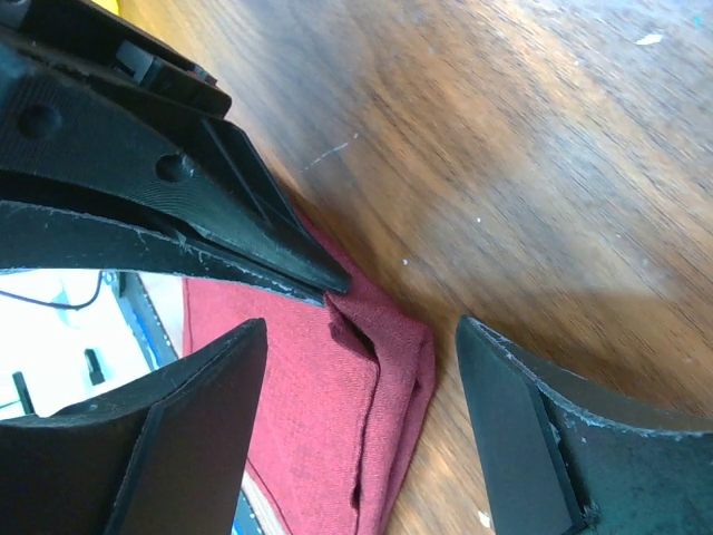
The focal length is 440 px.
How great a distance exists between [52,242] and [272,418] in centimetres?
21.0

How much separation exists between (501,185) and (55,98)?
111mm

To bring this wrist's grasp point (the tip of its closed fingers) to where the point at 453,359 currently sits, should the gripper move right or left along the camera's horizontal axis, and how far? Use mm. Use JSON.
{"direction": "right", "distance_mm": 34}

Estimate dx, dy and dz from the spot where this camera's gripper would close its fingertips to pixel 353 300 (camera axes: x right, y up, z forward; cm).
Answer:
(-0.3, 0.8, 1.9)

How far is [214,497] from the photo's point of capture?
0.099 m

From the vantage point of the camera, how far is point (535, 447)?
84mm

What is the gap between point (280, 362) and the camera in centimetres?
25.9

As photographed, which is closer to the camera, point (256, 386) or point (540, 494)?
point (540, 494)

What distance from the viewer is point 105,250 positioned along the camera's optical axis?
4.72 inches

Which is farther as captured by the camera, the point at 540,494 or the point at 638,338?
the point at 638,338

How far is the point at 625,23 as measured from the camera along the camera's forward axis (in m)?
0.096

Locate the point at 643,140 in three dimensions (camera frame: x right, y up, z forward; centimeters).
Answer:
(6.3, 3.0, 9.9)

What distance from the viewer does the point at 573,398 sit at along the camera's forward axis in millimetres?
80

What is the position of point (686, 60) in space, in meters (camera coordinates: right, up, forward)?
(0.066, 0.044, 0.089)

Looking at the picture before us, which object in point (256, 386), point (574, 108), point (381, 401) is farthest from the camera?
point (381, 401)

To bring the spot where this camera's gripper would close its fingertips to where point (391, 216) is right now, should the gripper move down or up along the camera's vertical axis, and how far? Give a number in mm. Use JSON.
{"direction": "up", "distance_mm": 40}

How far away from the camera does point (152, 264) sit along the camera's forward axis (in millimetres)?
131

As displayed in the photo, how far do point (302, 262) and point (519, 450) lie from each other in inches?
3.58

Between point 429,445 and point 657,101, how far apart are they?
14.6 cm

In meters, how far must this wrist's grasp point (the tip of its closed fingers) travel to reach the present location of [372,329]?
0.019

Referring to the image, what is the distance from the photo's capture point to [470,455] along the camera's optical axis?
16.7cm

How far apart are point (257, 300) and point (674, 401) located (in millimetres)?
211

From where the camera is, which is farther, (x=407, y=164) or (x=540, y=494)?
(x=407, y=164)

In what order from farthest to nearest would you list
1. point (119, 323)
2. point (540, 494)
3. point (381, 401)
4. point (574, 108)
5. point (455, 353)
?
point (119, 323)
point (381, 401)
point (455, 353)
point (574, 108)
point (540, 494)

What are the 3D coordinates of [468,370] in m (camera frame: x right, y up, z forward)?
(0.032, -0.030, 0.137)

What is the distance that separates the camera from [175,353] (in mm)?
454

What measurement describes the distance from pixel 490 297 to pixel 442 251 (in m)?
0.023
